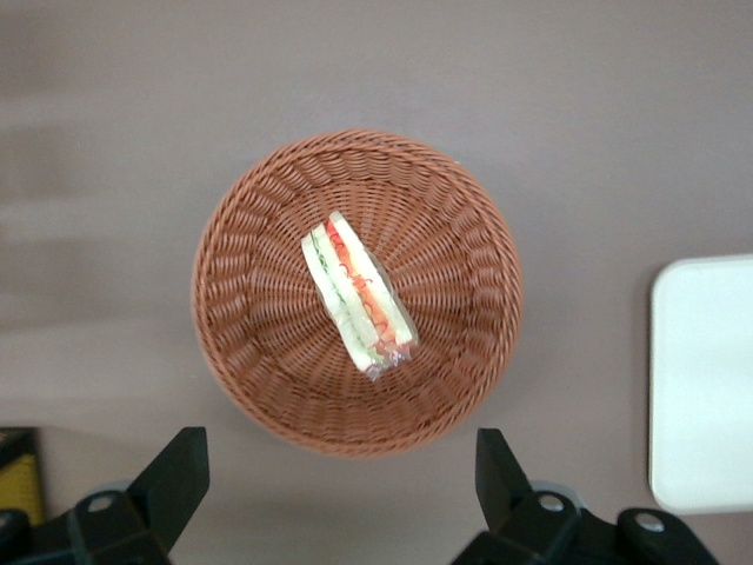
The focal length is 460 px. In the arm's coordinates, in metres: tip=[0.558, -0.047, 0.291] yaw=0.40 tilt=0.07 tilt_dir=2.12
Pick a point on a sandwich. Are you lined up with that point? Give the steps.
Sandwich: at (357, 296)
Going straight down, the gripper lands at: (364, 335)
Offset right in the picture ≈ -0.006 m
Offset up in the picture ≈ 0.027 m
Picture right, in the arm's axes = (cos(yaw), sin(yaw)) = (cos(0.40), sin(0.40)) = (0.921, 0.389)
Picture up, in the arm's axes = (-sin(yaw), cos(yaw)) = (-0.389, 0.921)
Move = offset right * picture right + offset up * picture up = -0.006 * (0.921, 0.389) + 0.027 * (-0.389, 0.921) = (-0.016, 0.023) m
New position = tip + move = (0.558, -0.047) + (-0.016, 0.023) = (0.542, -0.024) m
Length of the move = sqrt((-0.016)^2 + 0.023^2) = 0.028 m
Lined up (within 0.02 m)? 0.028 >= 0.02, so no
